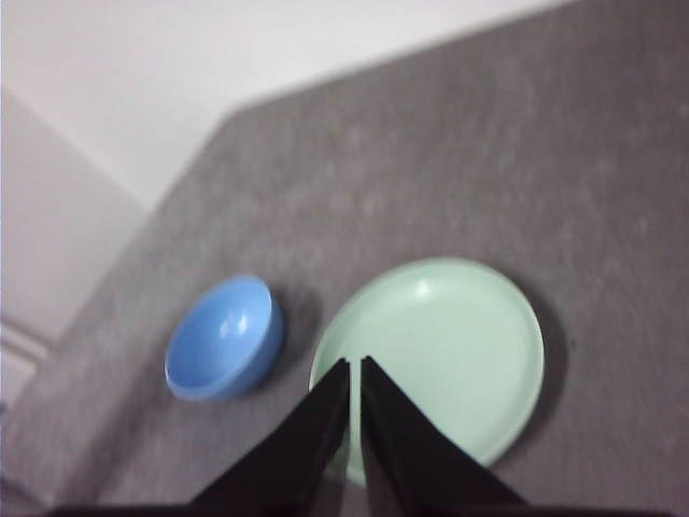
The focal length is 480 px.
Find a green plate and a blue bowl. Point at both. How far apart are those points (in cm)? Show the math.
Green plate: pixel (450, 329), depth ≈ 42.1 cm
Blue bowl: pixel (223, 347), depth ≈ 54.4 cm
Difference across the image ≈ 23.3 cm
Depth difference = 54.4 − 42.1 = 12.3 cm
Straight-line distance = √(difference across the image² + depth difference²) = √(23.3² + 12.3²) = 26.3 cm
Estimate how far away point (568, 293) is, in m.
0.389
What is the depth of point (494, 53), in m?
0.654
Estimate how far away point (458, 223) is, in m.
0.496
